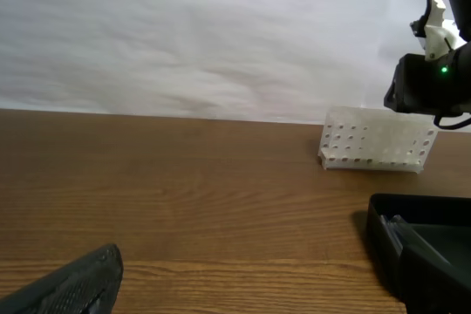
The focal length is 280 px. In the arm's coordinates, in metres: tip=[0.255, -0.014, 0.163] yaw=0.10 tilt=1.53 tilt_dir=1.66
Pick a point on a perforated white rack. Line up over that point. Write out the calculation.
Perforated white rack: pixel (379, 143)
Where the gripper would land: below the picture
Error right in the picture ≈ 0.193 m
Error up in the picture ≈ 0.369 m
Picture right, in the arm's axes = (cos(yaw), sin(yaw)) = (cos(0.10), sin(0.10)) = (0.995, 0.100)
Picture up, in the arm's axes = (-sin(yaw), cos(yaw)) = (-0.100, 0.995)
Move = error right · picture right + error up · picture up = 0.193 · (0.995, 0.100) + 0.369 · (-0.100, 0.995) = (0.155, 0.386) m
Goal = tip + move = (0.255, -0.014) + (0.155, 0.386) = (0.410, 0.372) m
Length of the move = √(0.155² + 0.386²) = 0.416 m
Lined up already (within 0.02 m)? 0.416 ≥ 0.02, so no
